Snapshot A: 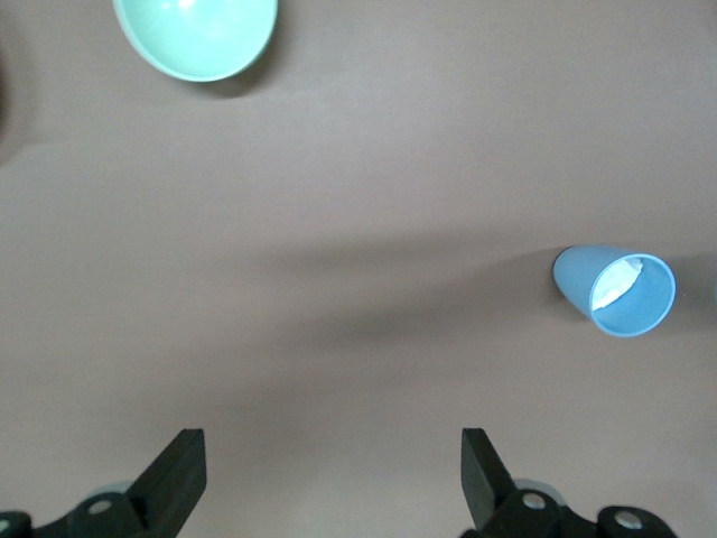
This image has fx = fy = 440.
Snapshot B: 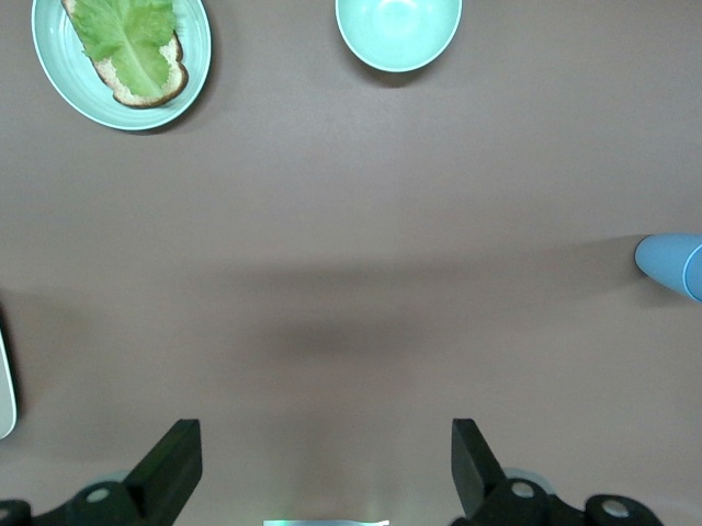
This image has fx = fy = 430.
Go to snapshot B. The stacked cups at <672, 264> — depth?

493 mm

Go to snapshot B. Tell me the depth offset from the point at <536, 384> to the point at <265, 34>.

-106 mm

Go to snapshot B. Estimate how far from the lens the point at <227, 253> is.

559 mm

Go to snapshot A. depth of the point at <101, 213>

453 mm

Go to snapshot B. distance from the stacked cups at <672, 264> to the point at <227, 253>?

543 mm

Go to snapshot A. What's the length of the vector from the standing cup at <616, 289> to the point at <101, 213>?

551 mm

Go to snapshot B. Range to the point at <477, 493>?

117 mm

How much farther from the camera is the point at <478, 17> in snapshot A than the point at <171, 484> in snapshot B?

290 mm

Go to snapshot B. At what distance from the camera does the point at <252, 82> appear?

512 mm

